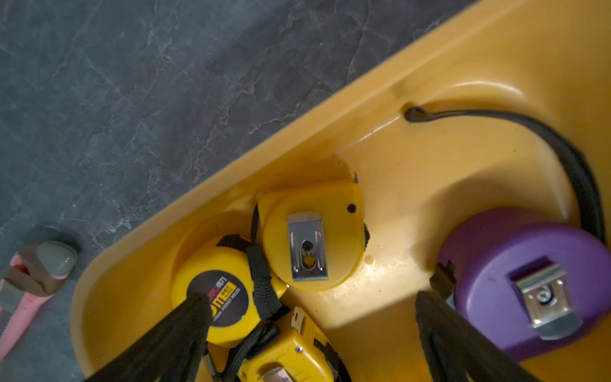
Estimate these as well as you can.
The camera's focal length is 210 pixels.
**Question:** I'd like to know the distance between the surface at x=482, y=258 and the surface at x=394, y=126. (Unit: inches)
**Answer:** 2.9

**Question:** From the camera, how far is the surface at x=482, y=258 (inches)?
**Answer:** 4.0

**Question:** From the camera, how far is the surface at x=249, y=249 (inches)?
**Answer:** 4.4

